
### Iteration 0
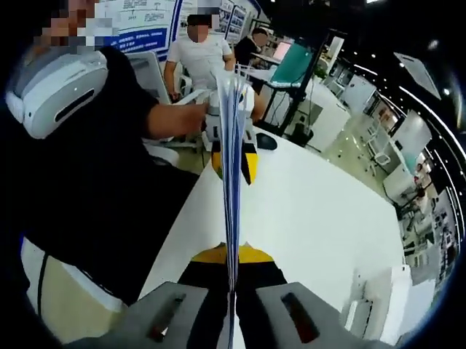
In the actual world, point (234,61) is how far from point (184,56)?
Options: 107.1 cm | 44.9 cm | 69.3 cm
44.9 cm
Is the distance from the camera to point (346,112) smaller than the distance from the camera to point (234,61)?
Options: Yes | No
No
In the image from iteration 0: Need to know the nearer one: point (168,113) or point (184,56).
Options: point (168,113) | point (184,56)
point (168,113)
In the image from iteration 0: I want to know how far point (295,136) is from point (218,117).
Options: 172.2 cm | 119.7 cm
172.2 cm

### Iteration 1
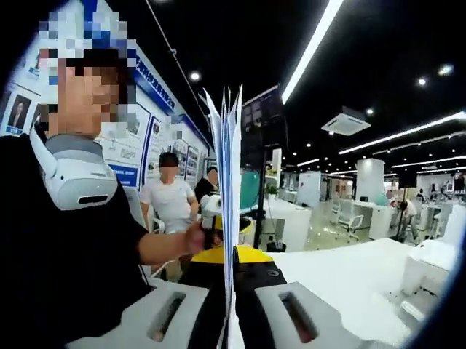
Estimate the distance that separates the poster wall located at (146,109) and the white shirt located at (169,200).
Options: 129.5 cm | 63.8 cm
129.5 cm
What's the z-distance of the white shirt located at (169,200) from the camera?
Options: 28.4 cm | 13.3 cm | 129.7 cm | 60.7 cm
129.7 cm
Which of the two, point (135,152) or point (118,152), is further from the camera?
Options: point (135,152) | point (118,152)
point (135,152)
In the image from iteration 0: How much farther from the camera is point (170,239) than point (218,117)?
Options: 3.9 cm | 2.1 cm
3.9 cm
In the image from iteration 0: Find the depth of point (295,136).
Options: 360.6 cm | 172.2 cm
172.2 cm
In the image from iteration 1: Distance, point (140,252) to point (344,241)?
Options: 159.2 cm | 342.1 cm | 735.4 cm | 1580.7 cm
342.1 cm
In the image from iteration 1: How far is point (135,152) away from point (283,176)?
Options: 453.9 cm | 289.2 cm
453.9 cm
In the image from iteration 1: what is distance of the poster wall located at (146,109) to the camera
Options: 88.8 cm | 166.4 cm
166.4 cm
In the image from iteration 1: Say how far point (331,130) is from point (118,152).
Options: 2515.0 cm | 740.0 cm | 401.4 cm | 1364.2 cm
401.4 cm
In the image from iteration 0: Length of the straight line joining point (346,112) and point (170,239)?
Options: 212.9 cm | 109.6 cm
212.9 cm
